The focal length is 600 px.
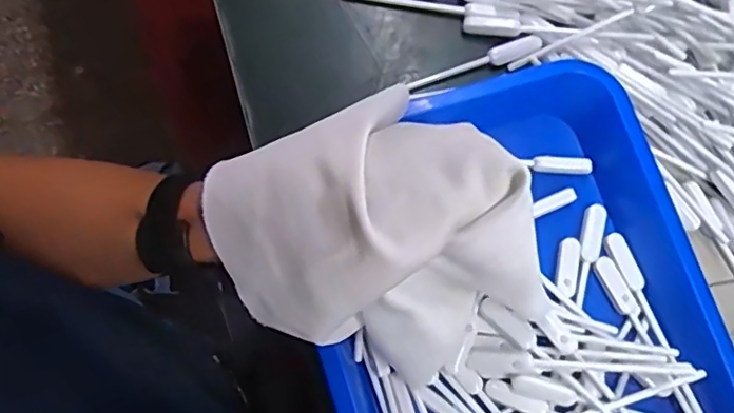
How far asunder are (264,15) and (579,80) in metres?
0.252

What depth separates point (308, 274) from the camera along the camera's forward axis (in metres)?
0.321

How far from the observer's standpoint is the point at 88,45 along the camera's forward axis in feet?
3.731

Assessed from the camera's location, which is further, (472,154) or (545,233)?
(545,233)

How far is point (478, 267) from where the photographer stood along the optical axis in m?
0.340

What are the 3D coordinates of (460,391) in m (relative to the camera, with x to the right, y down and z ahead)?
(0.065, 0.129, 0.417)

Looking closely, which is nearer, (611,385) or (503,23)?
(611,385)

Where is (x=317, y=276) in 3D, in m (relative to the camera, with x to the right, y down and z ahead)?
(-0.026, 0.037, 0.320)

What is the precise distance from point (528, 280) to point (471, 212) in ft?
0.239

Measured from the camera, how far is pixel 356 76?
47.8 centimetres

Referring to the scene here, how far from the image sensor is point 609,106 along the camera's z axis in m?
0.442

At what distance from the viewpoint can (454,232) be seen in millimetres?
310

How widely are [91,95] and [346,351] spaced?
977 mm

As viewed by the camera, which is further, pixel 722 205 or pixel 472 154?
pixel 722 205

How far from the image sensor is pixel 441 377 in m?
0.417

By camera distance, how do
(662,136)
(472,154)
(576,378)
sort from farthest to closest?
(662,136)
(576,378)
(472,154)

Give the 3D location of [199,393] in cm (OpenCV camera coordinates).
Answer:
(-13.4, 15.0, 48.0)

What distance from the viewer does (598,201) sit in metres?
0.457

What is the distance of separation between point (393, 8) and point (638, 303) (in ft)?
0.976

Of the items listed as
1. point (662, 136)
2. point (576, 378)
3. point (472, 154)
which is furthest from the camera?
point (662, 136)

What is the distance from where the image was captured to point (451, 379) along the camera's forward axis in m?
0.416

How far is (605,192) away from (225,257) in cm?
30.0

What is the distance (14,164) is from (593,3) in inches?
17.20
